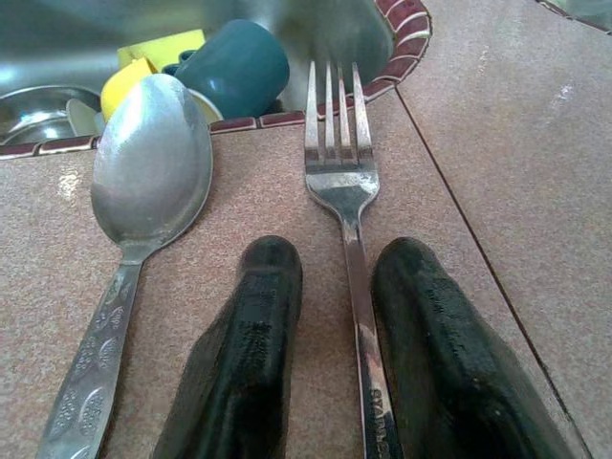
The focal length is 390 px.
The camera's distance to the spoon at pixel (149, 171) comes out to 11.0 cm.
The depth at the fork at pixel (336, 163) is 12.6 cm.
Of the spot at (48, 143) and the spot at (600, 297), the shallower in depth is the spot at (600, 297).
